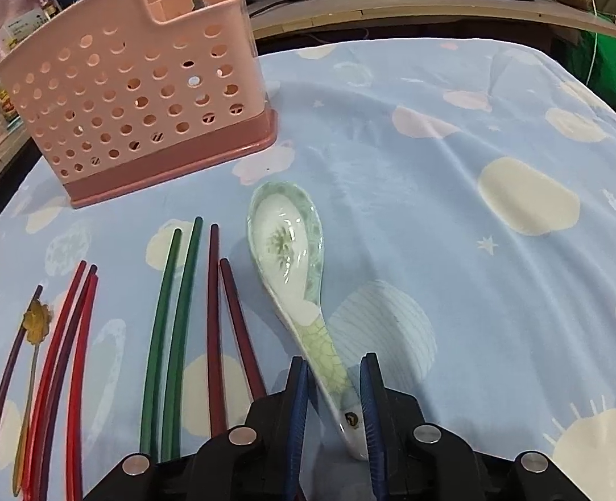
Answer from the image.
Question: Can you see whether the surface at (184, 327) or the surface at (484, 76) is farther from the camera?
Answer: the surface at (484, 76)

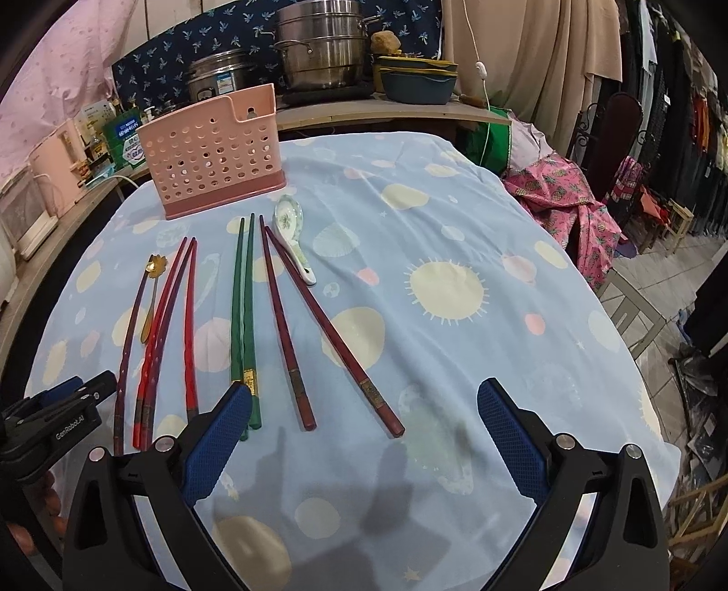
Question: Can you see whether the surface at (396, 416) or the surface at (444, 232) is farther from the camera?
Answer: the surface at (444, 232)

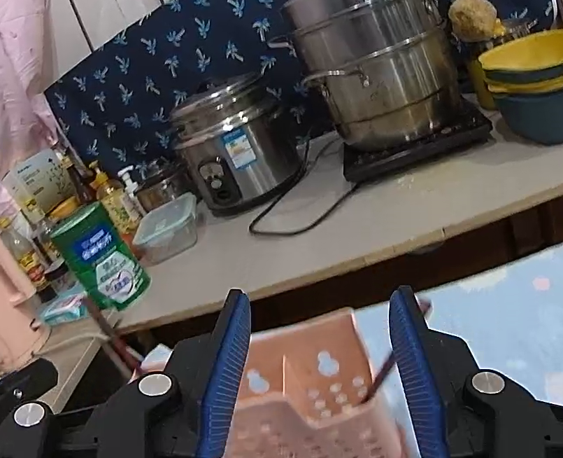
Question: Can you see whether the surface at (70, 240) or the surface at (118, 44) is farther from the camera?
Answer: the surface at (118, 44)

